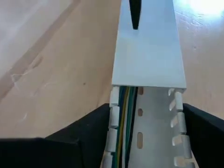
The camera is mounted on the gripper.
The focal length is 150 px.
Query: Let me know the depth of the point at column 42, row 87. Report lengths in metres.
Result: 0.16 metres
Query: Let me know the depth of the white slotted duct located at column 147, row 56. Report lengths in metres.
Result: 0.11 metres
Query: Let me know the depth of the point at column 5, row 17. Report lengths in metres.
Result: 0.21 metres
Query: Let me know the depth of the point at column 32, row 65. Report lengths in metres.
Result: 0.17 metres
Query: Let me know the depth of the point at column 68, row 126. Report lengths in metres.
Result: 0.07 metres
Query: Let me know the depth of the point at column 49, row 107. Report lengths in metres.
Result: 0.15 metres
